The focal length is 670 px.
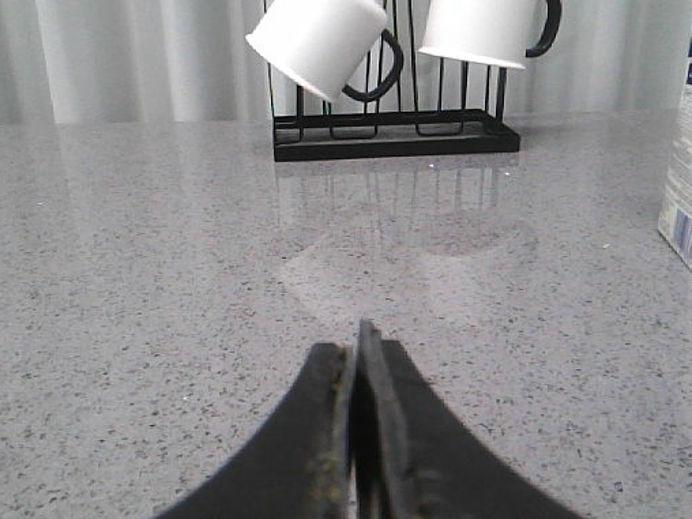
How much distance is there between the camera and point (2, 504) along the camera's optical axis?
22.3cm

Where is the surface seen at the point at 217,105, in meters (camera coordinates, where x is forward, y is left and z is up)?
(0.765, 0.148, 0.177)

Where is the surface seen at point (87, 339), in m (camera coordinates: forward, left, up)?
(0.319, 0.121, -0.037)

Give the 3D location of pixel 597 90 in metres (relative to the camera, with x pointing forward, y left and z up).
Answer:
(0.770, -0.292, 0.196)

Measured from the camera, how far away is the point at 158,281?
0.37 metres

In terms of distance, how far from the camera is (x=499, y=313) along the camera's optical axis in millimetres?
331

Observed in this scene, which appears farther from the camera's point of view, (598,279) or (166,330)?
(598,279)

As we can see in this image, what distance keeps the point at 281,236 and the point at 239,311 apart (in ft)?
0.33

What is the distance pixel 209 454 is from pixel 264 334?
8.3 centimetres

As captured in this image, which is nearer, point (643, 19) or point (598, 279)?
point (598, 279)

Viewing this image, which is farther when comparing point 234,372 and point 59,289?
point 59,289

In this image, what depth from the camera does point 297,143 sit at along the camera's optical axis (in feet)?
2.12

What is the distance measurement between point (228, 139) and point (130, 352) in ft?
1.33

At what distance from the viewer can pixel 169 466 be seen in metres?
0.24

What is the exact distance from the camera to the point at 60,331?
326 millimetres

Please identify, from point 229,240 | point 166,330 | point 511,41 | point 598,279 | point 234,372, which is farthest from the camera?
point 511,41

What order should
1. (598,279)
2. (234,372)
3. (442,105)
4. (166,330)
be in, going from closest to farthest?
1. (234,372)
2. (166,330)
3. (598,279)
4. (442,105)

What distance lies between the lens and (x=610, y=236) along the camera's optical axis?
42.1cm

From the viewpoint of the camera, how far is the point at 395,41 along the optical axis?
22.33 inches

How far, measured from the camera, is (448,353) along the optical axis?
299 mm

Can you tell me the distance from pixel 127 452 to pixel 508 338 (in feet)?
0.56

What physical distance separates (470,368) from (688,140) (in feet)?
0.68

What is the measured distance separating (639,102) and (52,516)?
772mm
